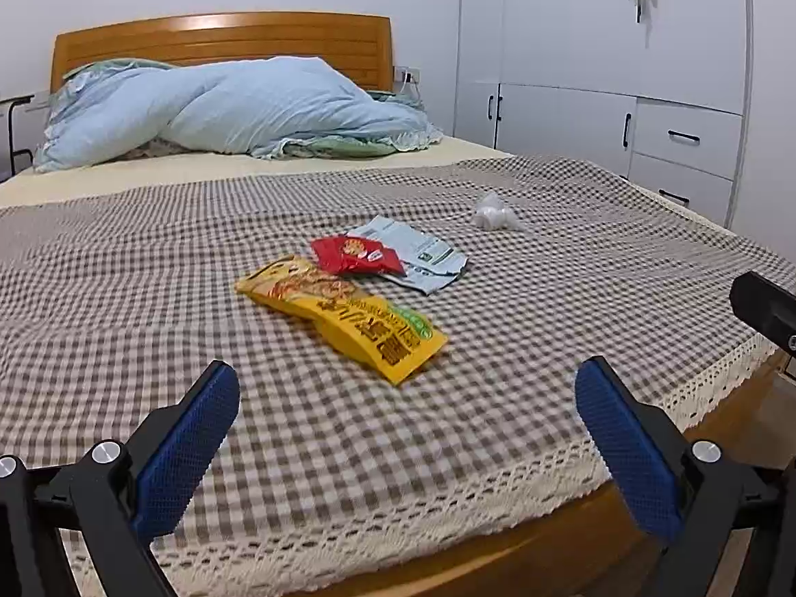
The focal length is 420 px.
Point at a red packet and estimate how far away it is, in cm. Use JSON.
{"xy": [355, 255], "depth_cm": 46.8}
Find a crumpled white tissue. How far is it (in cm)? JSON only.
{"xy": [494, 213], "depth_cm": 61.7}
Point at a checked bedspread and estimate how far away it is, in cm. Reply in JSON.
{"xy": [68, 333], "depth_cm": 27.4}
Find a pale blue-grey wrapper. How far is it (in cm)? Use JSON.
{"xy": [414, 252], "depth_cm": 52.2}
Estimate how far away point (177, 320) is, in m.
0.34
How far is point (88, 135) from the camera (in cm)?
113.9
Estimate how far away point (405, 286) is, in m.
0.45
